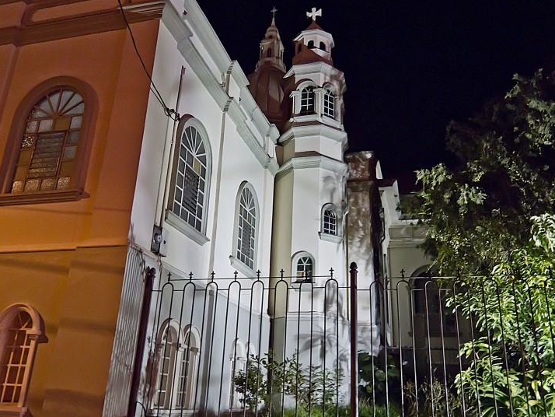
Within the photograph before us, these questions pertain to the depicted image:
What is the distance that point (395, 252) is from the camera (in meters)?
20.9

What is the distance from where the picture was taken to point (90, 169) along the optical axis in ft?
27.9

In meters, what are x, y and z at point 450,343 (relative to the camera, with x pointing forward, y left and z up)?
(18.26, -6.06, -4.72)

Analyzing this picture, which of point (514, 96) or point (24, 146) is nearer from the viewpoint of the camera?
point (24, 146)

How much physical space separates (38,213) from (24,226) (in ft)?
1.04

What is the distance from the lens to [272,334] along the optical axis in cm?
1339

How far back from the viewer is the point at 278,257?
14292 mm

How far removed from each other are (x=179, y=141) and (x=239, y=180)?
320 cm

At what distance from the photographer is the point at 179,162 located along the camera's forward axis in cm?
978

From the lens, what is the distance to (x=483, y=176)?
12.6m

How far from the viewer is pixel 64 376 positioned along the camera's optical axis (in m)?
7.18

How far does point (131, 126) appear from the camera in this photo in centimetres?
840

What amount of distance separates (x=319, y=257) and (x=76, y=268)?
7618 millimetres

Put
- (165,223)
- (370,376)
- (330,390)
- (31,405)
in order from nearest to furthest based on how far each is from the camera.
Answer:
(31,405) → (165,223) → (330,390) → (370,376)

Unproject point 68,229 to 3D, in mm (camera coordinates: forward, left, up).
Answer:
(8268, 3281, -324)

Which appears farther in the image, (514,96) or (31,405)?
(514,96)

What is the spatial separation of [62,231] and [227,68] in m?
5.93

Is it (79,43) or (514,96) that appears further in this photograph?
(514,96)

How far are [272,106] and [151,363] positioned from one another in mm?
11835

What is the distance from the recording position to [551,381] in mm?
6451

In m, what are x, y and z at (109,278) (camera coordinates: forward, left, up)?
(7.44, 2.38, -1.00)

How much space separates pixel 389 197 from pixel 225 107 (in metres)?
8.73

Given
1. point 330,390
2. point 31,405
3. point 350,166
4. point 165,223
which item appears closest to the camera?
point 31,405
